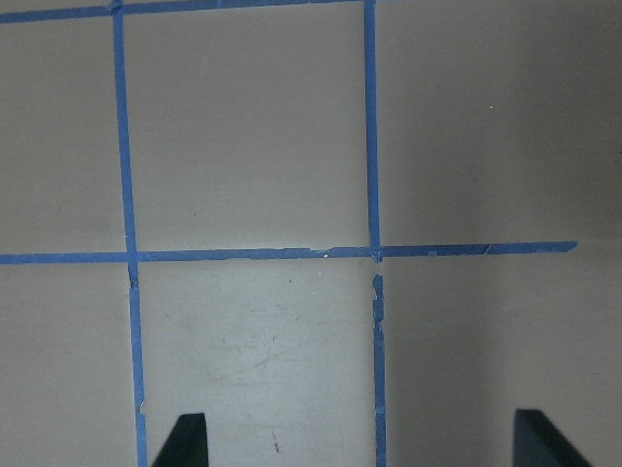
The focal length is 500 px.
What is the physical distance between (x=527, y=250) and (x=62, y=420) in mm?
490

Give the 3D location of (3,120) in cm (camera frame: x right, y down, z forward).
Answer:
(-30.3, -11.1, 50.0)

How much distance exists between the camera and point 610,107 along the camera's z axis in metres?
0.45

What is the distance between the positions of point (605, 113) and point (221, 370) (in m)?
0.43

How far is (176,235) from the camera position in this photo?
0.49 m

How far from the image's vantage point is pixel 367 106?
470 millimetres

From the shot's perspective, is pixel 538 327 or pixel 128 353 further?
pixel 128 353

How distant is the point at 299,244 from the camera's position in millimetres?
481

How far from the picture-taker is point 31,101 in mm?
497

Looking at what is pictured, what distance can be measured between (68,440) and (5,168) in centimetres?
28.2

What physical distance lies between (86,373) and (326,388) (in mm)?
243

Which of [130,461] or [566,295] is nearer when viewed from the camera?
[566,295]

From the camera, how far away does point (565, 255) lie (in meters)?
0.46

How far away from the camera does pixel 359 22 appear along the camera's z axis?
1.530 feet

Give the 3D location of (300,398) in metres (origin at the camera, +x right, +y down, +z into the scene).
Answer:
(-0.010, 0.161, 0.489)

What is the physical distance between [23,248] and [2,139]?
0.360ft

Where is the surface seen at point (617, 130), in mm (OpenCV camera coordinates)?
(277, -93, 452)

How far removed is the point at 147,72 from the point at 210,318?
0.24 metres

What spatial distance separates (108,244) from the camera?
1.632 ft

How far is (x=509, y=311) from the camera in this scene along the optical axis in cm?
46.8
